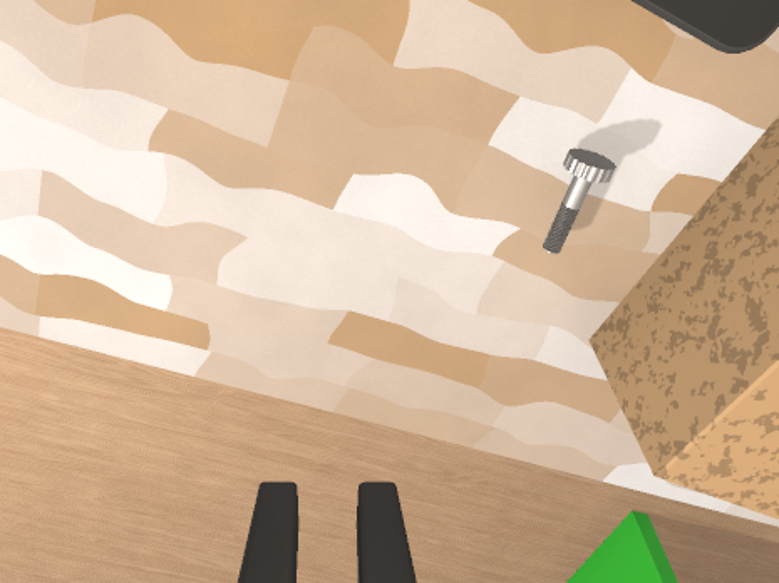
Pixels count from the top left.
<question>How far in the gripper's pointing direction does the spot at pixel (255, 181) lie beyond the fingertips? Report lengths in centimetres. Roughly is fine. Digits only.</question>
<answer>13</answer>
<question>If I wanted my jaws lined up with the spot at pixel (590, 47), how far would I slide sideways? Report lengths in centimetres. Roughly is fine.</question>
<answer>right 7</answer>
<question>Is the bolt positioned to the left or right of the gripper in this frame?</question>
<answer>right</answer>
<question>I need to center on the spot at pixel (255, 181). Shift left or right?</question>
<answer>left</answer>
<question>Going 23 cm along the direction the fingers point: short of the bolt still?</question>
<answer>No</answer>
